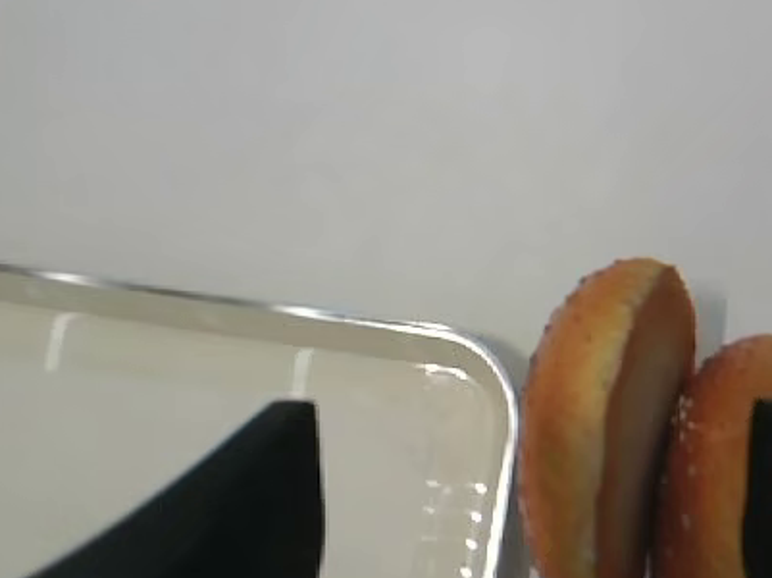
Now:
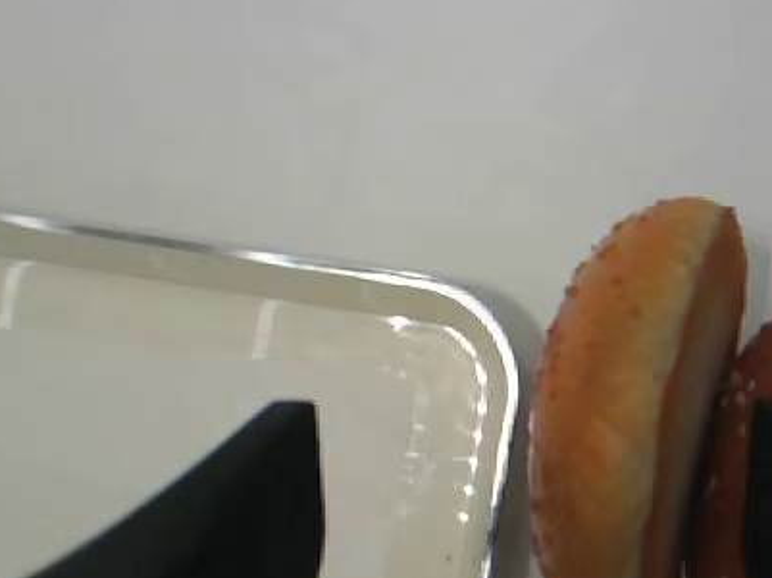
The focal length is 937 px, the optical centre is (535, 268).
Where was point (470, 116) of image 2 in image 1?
[478, 200]
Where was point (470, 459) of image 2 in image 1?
[480, 485]
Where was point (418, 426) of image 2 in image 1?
[436, 458]
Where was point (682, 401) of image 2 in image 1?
[628, 407]
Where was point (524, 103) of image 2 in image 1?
[522, 188]
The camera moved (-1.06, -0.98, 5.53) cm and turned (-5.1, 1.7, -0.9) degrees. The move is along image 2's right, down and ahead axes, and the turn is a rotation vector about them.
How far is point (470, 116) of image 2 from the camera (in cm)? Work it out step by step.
In image 1: (478, 200)
Lens distortion: small
With the camera's turn undone = (478, 200) rotated by (5.1, -1.7, 0.9) degrees = (451, 114)
Shift in x = 451 - 470 = -19 px
Pixels from centre = 451 - 535 = -84 px
Depth = (focal length * move right - pixels from centre * move ahead) / shift = (937 * (-1.06) - (-84) * 5.53) / (-19) = (-993.22 - (-464.52)) / (-19) = -528.7 / (-19) = 27.8 cm
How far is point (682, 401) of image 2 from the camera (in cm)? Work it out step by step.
In image 1: (628, 407)
Lens distortion: small
With the camera's turn undone = (628, 407) rotated by (5.1, -1.7, 0.9) degrees = (598, 324)
Shift in x = 598 - 682 = -84 px
Pixels from centre = 598 - 535 = 63 px
Depth = (focal length * move right - pixels from centre * move ahead) / shift = (937 * (-1.06) - 63 * 5.53) / (-84) = (-993.22 - 348.39) / (-84) = -1341.61 / (-84) = 16.0 cm
